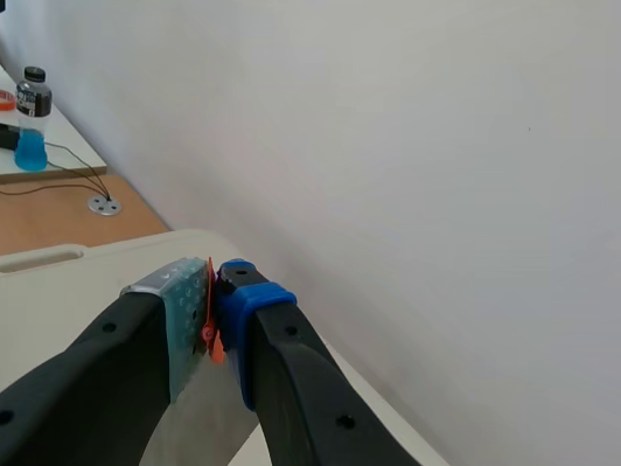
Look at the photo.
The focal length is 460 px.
To push the blue liquid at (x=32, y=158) off the nearer of the photo's left and right edges, which side of it do I poke, left or right?
1) left
2) right

2) right

Which half of the photo, right or left, would you crop off to get rid of the blue liquid?
1) right
2) left

2) left

